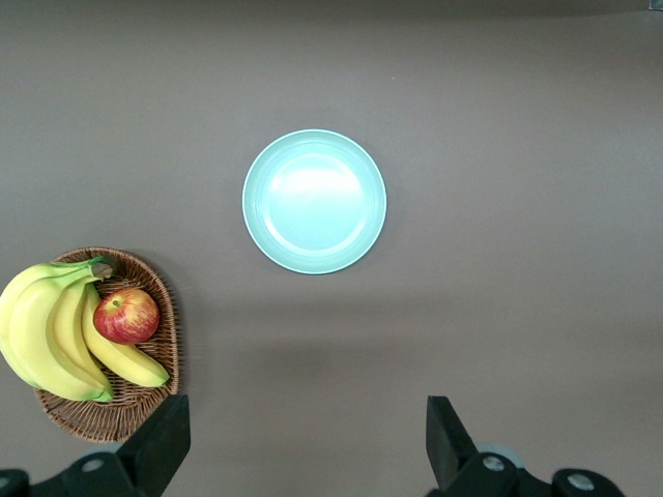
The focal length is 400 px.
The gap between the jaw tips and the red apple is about 44 cm.
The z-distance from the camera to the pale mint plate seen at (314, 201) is 57 cm.
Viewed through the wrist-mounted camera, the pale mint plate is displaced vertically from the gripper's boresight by 10 cm up.
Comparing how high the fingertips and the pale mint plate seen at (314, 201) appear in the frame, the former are lower.
